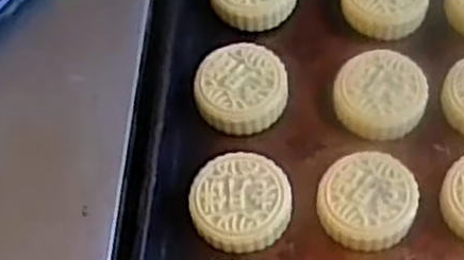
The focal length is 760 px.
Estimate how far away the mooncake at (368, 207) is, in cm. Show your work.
Edges: (316, 200), (419, 200)
True span ≈ 7.5 cm
Apparent span = 419 - 316 = 103 px
Depth = focal length · true span / apparent span = 760 · 7.5 / 103 = 55.3 cm
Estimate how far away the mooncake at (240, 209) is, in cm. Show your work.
Edges: (187, 202), (292, 202)
True span ≈ 7.5 cm
Apparent span = 292 - 187 = 105 px
Depth = focal length · true span / apparent span = 760 · 7.5 / 105 = 54.3 cm
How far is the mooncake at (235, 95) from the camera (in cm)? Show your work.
Edges: (192, 90), (288, 90)
True span ≈ 7.5 cm
Apparent span = 288 - 192 = 96 px
Depth = focal length · true span / apparent span = 760 · 7.5 / 96 = 59.4 cm
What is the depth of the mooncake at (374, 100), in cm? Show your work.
Edges: (332, 94), (428, 94)
True span ≈ 7.5 cm
Apparent span = 428 - 332 = 96 px
Depth = focal length · true span / apparent span = 760 · 7.5 / 96 = 59.4 cm
